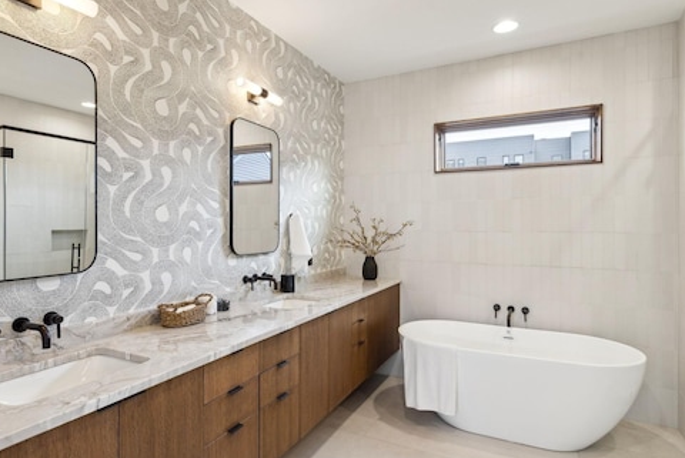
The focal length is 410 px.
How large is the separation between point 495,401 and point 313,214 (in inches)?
74.9

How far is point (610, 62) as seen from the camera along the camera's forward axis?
3088 mm

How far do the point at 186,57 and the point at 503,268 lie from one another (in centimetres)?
275

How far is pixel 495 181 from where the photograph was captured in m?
3.41

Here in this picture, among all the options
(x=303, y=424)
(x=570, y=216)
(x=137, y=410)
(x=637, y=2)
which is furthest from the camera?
(x=570, y=216)

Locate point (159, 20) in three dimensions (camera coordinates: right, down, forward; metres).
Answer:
(-0.92, -1.05, 2.01)

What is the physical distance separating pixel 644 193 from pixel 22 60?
3657 mm

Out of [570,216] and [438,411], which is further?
[570,216]

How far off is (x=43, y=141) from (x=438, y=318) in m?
3.07

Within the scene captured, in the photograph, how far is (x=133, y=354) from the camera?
4.95 ft

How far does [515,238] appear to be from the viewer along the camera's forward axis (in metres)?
3.35

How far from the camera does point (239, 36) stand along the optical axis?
2570mm

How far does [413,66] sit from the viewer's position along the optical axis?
3.61 metres

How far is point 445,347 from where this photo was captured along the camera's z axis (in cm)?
266

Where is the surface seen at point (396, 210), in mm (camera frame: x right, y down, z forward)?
(478, -170, 3771)

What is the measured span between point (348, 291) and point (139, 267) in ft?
5.01

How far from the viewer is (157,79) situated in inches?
78.6

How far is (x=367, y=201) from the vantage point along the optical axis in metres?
3.89

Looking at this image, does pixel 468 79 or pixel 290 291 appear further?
pixel 468 79

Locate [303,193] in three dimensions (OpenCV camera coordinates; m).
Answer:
(-0.33, -0.29, 3.33)

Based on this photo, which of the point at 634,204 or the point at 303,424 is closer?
the point at 303,424

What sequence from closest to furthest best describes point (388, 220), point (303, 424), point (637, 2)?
point (303, 424) → point (637, 2) → point (388, 220)

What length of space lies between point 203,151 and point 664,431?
11.4ft
